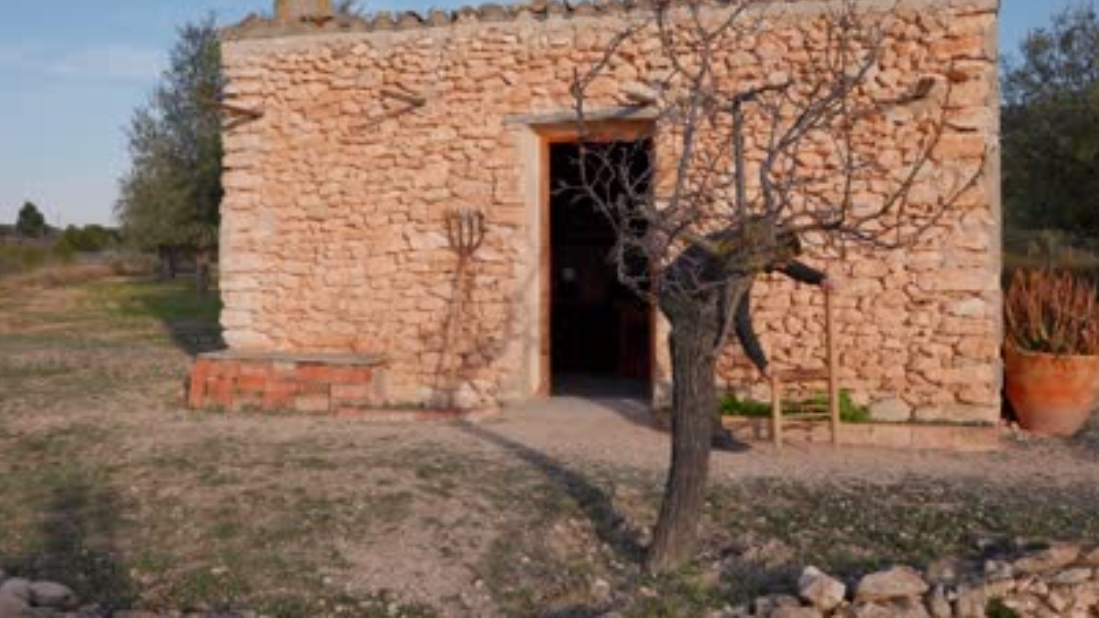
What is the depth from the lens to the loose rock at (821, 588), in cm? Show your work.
Edge pixels: (798, 576), (844, 601)
Real size across the line of sight ≈ 22.4 cm
Apparent size = √((844 − 798)² + (601 − 576)²) = 52 px
Focal length ≈ 910 px
Depth = focal length × real size ÷ apparent size = 910 × 22.4 ÷ 52 = 392.0 cm
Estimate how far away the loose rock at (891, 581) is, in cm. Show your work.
Edge pixels: (853, 590), (927, 581)
Real size across the line of sight ≈ 32.0 cm
Apparent size = √((927 − 853)² + (590 − 581)²) = 75 px
Depth = focal length × real size ÷ apparent size = 910 × 32.0 ÷ 75 = 388.3 cm
